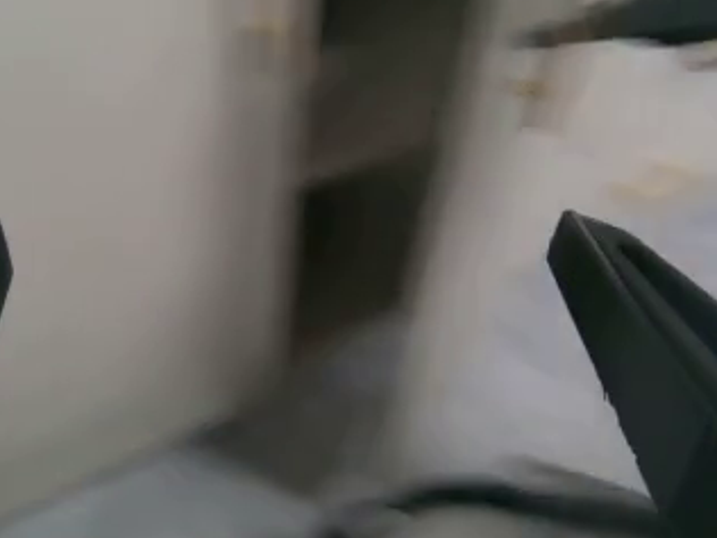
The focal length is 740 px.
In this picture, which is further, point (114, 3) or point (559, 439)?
point (559, 439)

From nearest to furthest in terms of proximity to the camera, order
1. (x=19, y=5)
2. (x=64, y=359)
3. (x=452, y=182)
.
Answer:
(x=19, y=5)
(x=64, y=359)
(x=452, y=182)

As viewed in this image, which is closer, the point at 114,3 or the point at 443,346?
the point at 114,3

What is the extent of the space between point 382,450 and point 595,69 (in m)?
0.497

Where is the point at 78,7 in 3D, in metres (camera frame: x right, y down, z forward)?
(-0.163, -0.153, 0.408)

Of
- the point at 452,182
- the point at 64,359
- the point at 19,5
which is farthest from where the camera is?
the point at 452,182

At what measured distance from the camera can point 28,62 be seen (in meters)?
0.407

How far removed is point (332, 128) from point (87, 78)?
23.6 centimetres

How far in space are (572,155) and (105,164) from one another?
623 millimetres

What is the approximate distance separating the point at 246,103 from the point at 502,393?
1.982 ft

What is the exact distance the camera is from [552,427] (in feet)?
3.238

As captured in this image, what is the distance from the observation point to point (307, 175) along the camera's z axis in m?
0.644

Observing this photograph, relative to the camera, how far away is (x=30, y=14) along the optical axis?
1.280 feet

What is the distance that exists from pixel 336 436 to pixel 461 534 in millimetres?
299

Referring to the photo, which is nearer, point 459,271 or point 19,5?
point 19,5

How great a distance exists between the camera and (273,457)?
888 millimetres

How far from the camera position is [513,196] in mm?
911

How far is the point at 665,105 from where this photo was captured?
1.031m

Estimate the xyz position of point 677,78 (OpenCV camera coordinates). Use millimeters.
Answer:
(390, -238, 997)

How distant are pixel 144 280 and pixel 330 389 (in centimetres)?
42.2

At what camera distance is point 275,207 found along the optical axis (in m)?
0.642

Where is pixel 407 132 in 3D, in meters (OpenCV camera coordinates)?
(0.042, -0.126, 0.699)

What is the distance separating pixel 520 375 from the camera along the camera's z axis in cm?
103.1
